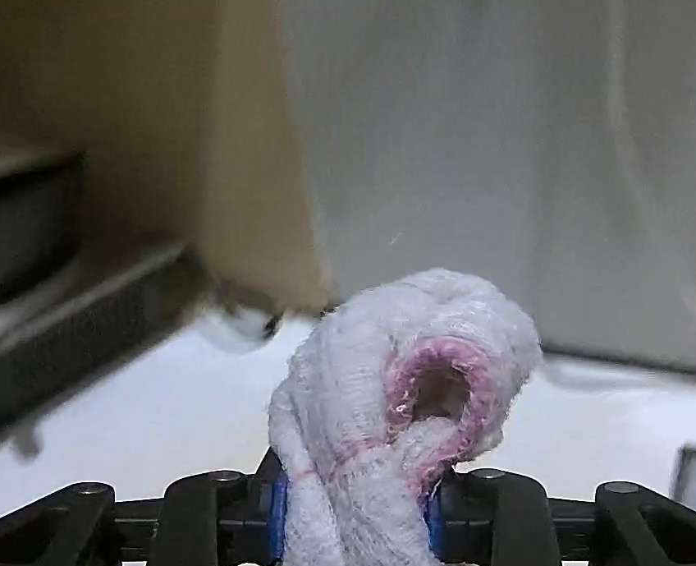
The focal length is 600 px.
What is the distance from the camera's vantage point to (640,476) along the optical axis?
31.8 cm

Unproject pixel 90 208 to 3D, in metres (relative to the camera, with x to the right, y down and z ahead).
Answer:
(-0.298, -0.088, 0.673)

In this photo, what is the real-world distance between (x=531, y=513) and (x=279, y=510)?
44mm

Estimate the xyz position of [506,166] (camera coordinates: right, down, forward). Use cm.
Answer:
(11.0, -8.1, 41.6)

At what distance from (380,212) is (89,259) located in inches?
10.30

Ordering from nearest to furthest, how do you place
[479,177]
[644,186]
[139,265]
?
1. [644,186]
2. [479,177]
3. [139,265]

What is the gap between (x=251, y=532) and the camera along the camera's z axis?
0.309 ft

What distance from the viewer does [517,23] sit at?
14.52 inches

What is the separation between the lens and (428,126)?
435 millimetres

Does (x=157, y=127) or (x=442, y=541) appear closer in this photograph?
(x=442, y=541)

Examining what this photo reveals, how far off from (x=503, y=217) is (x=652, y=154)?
0.388 feet

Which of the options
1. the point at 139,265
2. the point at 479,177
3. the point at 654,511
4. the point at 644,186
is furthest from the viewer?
the point at 139,265

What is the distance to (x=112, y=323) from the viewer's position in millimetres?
512

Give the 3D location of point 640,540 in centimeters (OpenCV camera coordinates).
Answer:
(4.1, 3.6, 7.4)

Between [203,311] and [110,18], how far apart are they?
313 mm

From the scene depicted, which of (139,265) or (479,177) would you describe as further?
(139,265)

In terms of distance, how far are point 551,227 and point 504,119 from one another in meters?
0.082

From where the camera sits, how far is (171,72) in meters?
0.534

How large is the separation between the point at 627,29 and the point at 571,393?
0.244 metres

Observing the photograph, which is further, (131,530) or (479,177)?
(479,177)

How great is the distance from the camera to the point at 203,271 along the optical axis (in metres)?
0.614

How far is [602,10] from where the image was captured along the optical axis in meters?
0.336

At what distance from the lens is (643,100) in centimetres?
34.7
